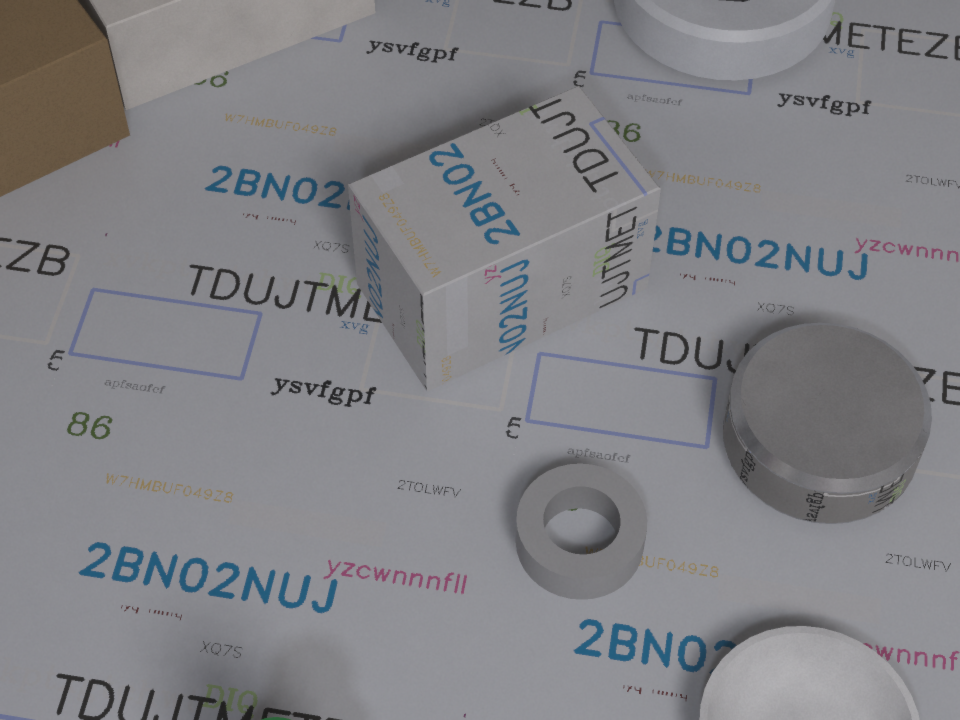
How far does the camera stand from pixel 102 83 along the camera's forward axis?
2.795 feet

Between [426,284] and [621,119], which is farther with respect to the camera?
[621,119]

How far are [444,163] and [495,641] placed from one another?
20.6 centimetres

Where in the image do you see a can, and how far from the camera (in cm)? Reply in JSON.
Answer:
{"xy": [826, 422], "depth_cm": 75.8}

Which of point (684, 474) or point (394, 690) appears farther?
point (684, 474)

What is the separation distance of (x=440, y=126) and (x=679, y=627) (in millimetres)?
288

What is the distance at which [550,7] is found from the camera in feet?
3.080

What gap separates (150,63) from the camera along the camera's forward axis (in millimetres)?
882

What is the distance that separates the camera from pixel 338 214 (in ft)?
2.831

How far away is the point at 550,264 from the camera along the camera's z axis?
30.65 inches

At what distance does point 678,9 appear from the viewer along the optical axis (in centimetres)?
89.0

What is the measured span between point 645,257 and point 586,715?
21.2 cm

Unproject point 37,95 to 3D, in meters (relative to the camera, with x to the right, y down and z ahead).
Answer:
(-0.203, -0.122, 0.833)

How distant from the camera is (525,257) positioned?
764 millimetres

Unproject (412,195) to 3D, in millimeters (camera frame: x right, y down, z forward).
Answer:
(-29, -70, 774)

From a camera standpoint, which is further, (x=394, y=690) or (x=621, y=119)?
(x=621, y=119)

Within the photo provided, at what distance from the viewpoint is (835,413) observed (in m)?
0.760

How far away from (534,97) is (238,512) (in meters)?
0.269
